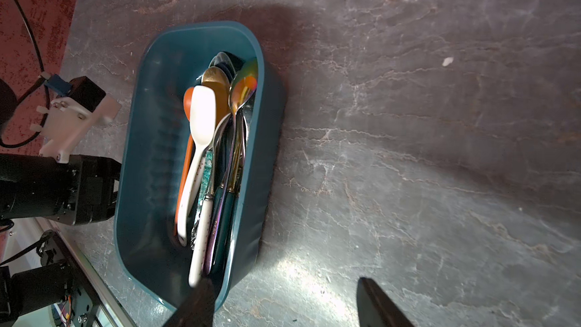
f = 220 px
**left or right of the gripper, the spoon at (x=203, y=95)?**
My answer: left.

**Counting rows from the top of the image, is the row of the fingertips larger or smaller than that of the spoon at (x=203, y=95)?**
The row number is larger for the fingertips.

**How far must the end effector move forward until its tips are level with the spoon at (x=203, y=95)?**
7.3 in along the approach axis.

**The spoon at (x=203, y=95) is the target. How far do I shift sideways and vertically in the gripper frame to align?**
It's 3.5 in left and 1.7 in up.

